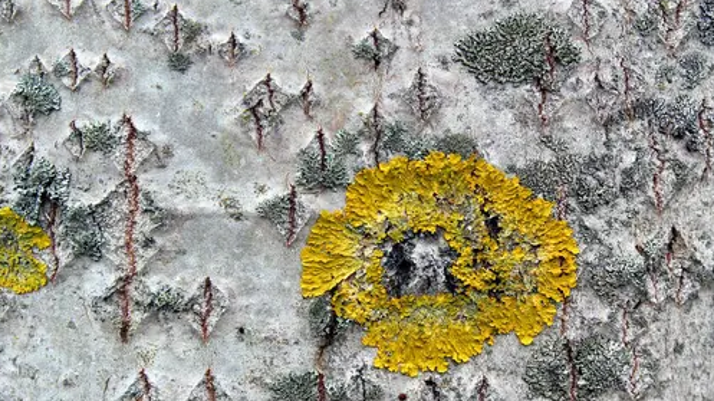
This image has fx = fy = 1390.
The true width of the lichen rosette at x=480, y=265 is 7 centimeters.
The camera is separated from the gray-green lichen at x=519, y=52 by 37 centimeters.
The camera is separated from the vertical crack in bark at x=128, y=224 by 37 centimeters.
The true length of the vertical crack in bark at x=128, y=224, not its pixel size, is 6 centimeters.
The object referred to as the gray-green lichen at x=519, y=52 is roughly 3 centimeters long.
